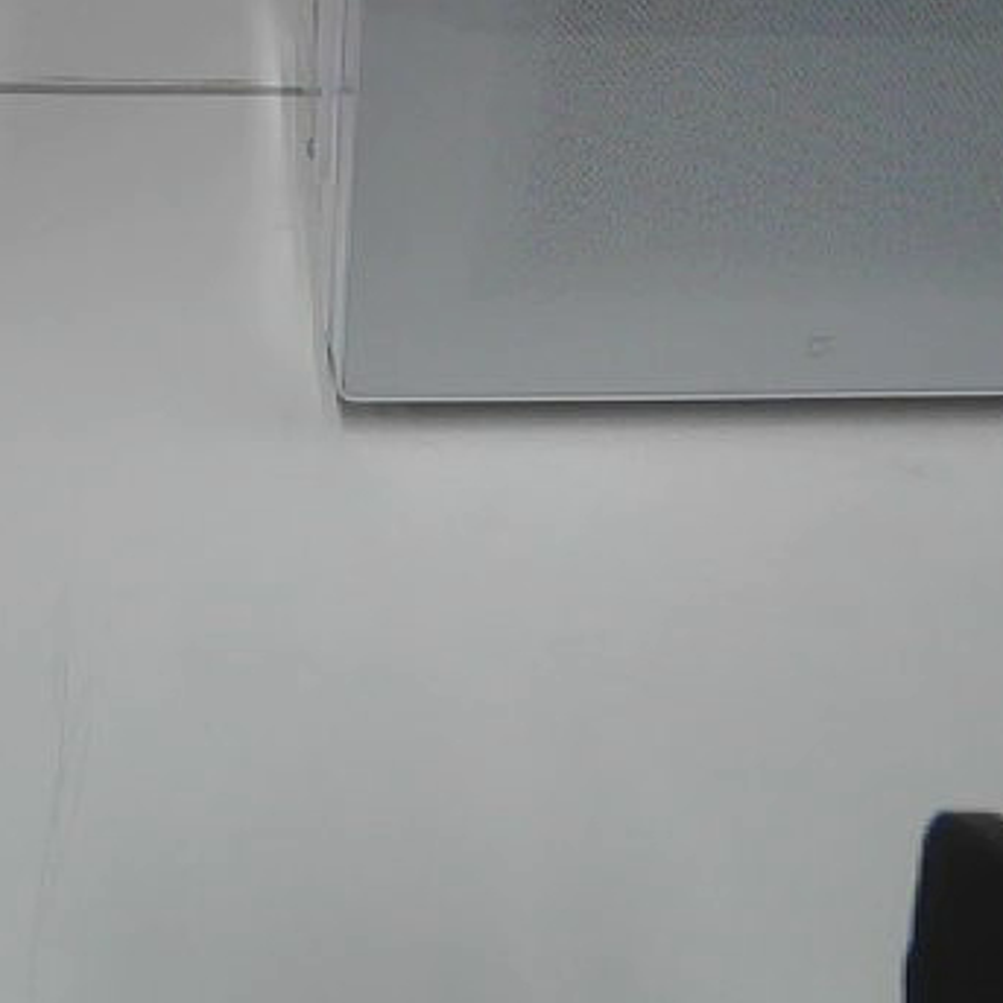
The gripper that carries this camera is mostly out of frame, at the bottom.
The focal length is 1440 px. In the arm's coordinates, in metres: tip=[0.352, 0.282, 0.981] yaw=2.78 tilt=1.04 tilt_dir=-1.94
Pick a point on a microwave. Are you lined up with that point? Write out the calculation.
Microwave: pixel (814, 185)
Going straight down, the gripper lands: below the image
Error right in the image ≈ 0.166 m
Error up in the image ≈ 0.358 m
Image right, in the arm's axes = (cos(yaw), sin(yaw)) = (cos(2.78), sin(2.78)) = (-0.935, 0.354)
Image up, in the arm's axes = (-sin(yaw), cos(yaw)) = (-0.354, -0.935)
Move = error right * image right + error up * image up = 0.166 * (-0.935, 0.354) + 0.358 * (-0.354, -0.935) = (-0.282, -0.276) m
New position = tip + move = (0.352, 0.282) + (-0.282, -0.276) = (0.070, 0.006) m
Length of the move = sqrt((-0.282)^2 + (-0.276)^2) = 0.395 m
Lined up (within 0.02 m)? 0.395 >= 0.02, so no
